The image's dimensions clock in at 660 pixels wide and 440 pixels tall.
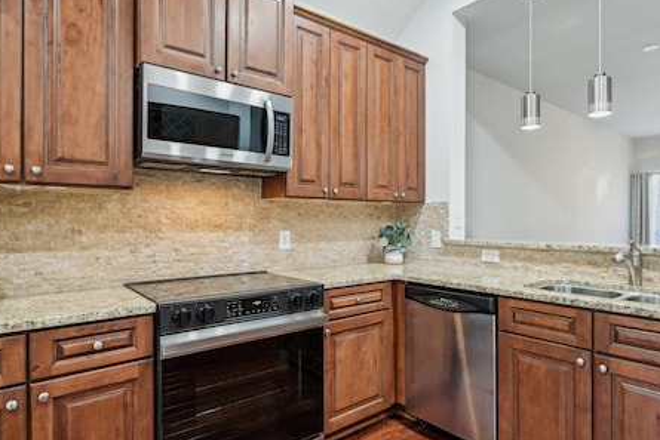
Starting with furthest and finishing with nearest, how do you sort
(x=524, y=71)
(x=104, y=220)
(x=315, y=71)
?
(x=524, y=71), (x=315, y=71), (x=104, y=220)

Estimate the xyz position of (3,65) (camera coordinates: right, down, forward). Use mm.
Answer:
(-1230, -586, 1654)

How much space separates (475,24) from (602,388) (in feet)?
9.05

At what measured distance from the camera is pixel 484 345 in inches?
83.3

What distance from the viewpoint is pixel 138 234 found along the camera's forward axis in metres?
2.28

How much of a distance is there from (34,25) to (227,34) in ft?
2.54

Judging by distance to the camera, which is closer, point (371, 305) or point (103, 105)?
point (103, 105)

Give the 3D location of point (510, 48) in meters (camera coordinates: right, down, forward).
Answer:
(1.67, -1.58, 3.67)

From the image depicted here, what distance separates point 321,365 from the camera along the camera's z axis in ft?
7.12

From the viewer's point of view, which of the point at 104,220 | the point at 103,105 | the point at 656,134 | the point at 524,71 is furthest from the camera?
the point at 656,134

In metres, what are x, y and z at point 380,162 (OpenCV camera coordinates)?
(0.37, -0.41, 2.90)

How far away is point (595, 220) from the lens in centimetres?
663

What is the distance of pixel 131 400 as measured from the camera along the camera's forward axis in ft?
5.45

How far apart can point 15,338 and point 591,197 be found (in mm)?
7368

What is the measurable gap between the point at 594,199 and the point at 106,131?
7152mm

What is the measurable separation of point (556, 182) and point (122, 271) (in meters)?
5.45

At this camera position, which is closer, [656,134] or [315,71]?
[315,71]

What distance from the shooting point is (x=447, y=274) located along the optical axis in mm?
2538

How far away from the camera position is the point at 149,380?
1694 mm

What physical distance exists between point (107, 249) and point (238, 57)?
1.18 meters

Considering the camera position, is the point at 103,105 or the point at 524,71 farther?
the point at 524,71

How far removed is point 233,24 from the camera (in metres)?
2.11

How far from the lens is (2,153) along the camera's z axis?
1663 millimetres
